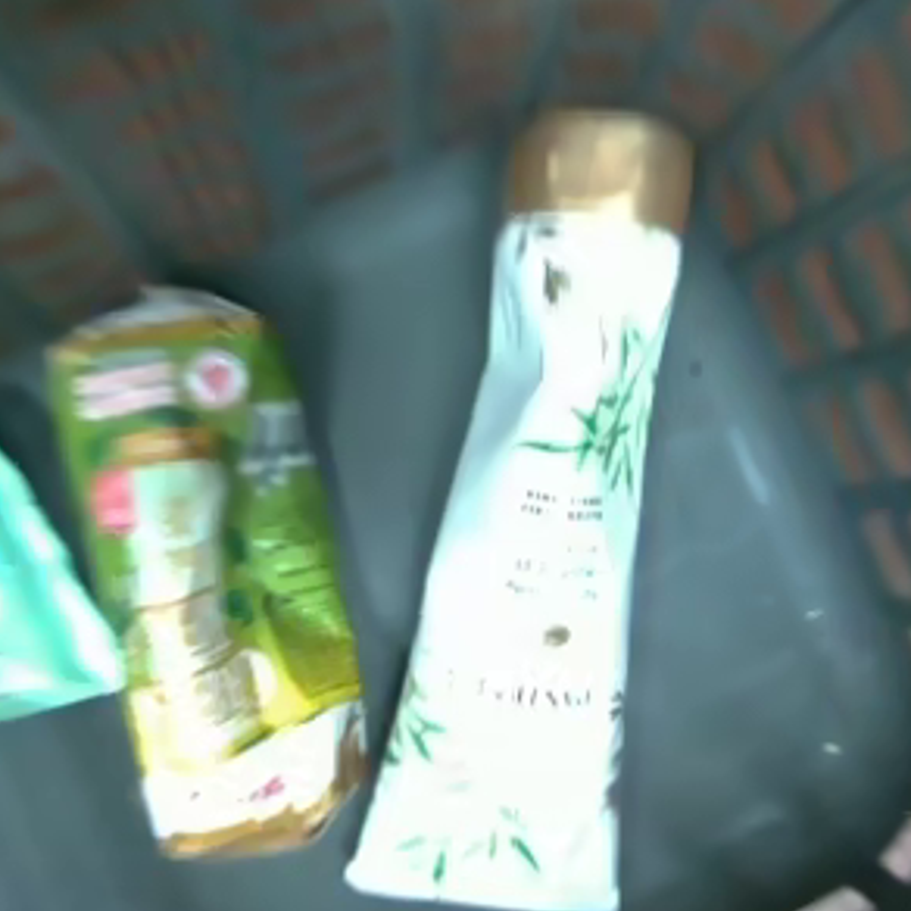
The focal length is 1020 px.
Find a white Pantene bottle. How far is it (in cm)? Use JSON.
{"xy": [488, 834], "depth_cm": 27.4}
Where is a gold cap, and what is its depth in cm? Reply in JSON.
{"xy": [597, 160], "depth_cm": 25.5}
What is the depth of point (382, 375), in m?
0.296
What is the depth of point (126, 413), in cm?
24.7
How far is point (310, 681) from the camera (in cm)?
26.4
